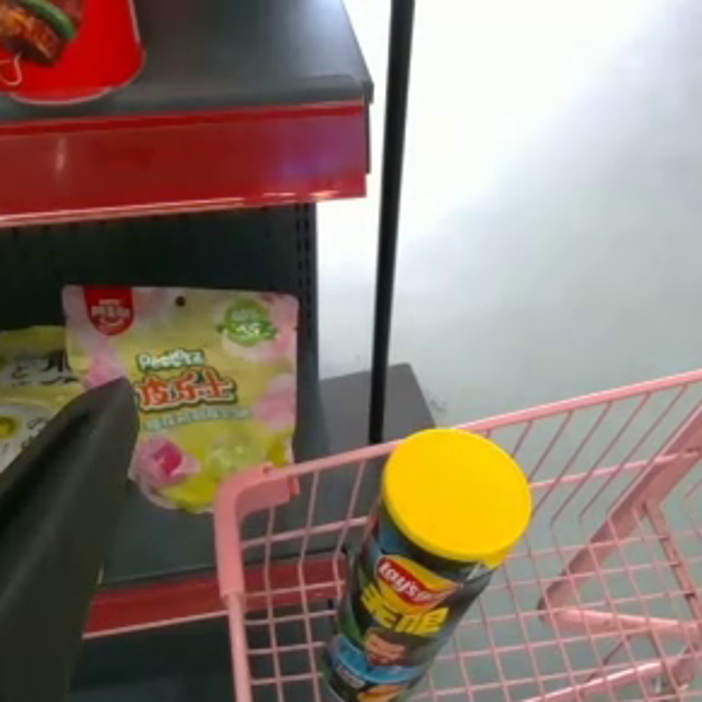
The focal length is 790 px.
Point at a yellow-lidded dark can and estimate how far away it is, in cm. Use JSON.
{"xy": [457, 505], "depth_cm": 34.1}
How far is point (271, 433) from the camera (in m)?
0.63
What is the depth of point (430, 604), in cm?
38.2
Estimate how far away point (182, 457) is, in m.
0.63
